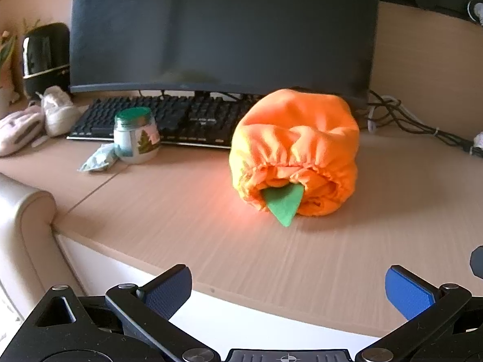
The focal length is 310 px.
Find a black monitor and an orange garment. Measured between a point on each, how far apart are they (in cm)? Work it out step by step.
Black monitor: pixel (225, 10), depth: about 45.3 cm
Orange garment: pixel (294, 153), depth: about 34.2 cm
Offset in the image plane: about 29.7 cm
Depth offset = 45.3 - 34.2 = 11.1 cm
Straight-line distance = sqrt(offset in the image plane^2 + depth offset^2) = sqrt(29.7^2 + 11.1^2) = 31.7 cm
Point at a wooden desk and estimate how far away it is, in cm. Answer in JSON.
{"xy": [327, 259], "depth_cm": 31.2}
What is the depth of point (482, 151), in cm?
56.6
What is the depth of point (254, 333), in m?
0.28
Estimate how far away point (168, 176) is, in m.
0.43
